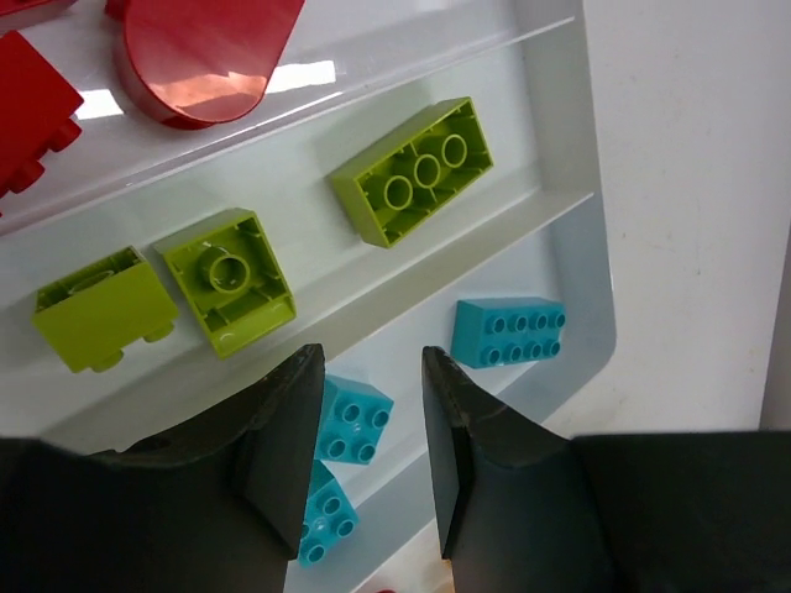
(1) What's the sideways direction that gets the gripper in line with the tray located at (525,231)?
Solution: right
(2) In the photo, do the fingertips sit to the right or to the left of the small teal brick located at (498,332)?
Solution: left
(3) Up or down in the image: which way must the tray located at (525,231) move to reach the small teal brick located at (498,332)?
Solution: down
